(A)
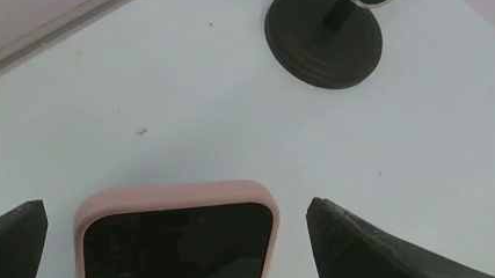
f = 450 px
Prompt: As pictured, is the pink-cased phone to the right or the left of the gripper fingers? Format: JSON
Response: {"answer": "left"}

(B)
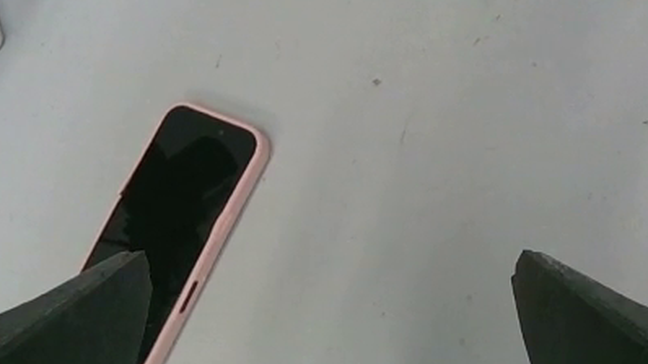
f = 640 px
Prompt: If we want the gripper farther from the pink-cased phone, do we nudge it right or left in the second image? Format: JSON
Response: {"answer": "right"}

